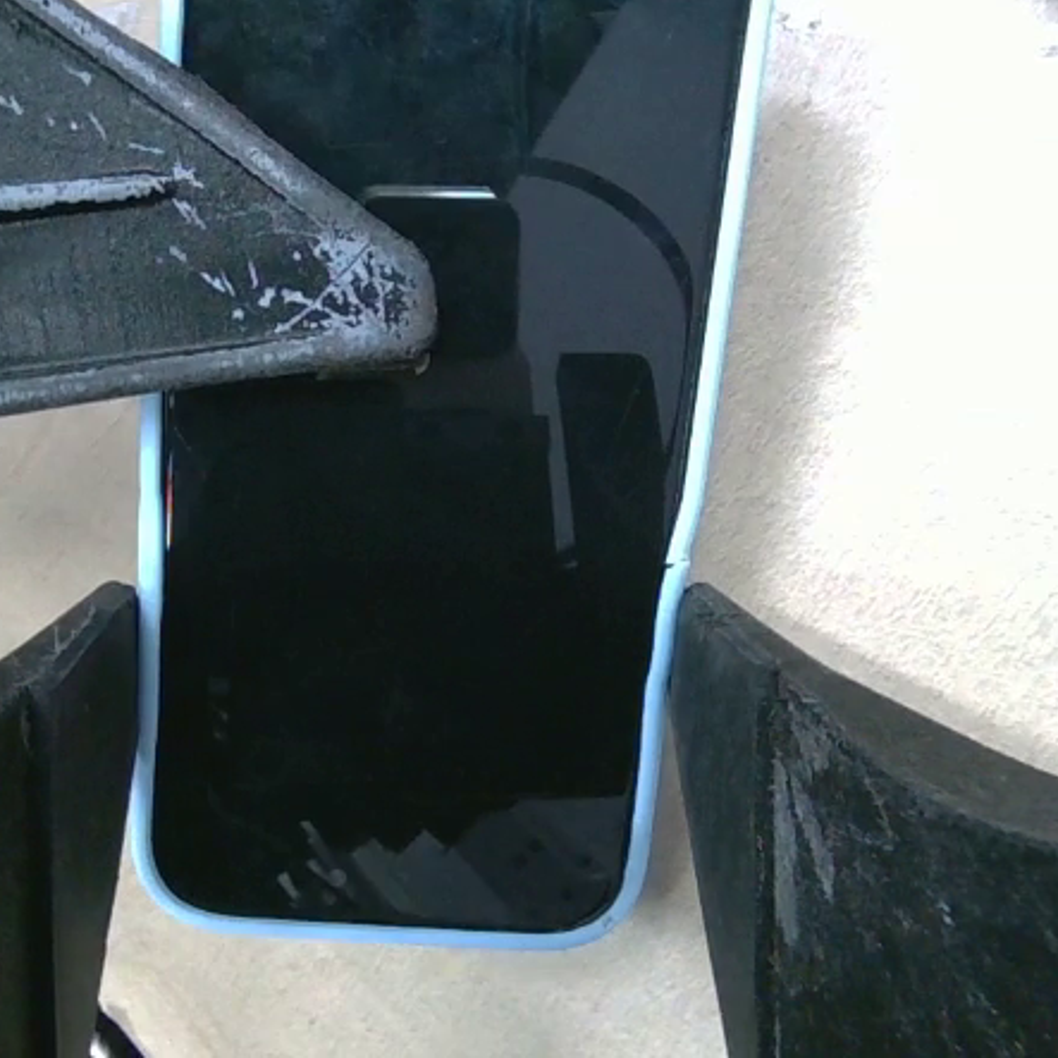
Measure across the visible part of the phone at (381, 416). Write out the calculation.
Physical span ≈ 7.3 cm
Edges: (146, 404), (709, 433)
Span in the image = √((709 − 146)² + (433 − 404)²) = 564 px
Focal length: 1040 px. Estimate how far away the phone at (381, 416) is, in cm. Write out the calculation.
Depth = focal length × physical span ÷ span in the image = 1040 × 7.3 ÷ 564 = 13.5 cm
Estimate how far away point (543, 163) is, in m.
0.129
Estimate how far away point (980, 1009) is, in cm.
6.6
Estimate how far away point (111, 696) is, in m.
0.124
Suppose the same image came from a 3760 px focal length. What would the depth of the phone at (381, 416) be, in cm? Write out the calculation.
Depth = focal length × physical span ÷ span in the image = 3760 × 7.3 ÷ 564 = 48.7 cm
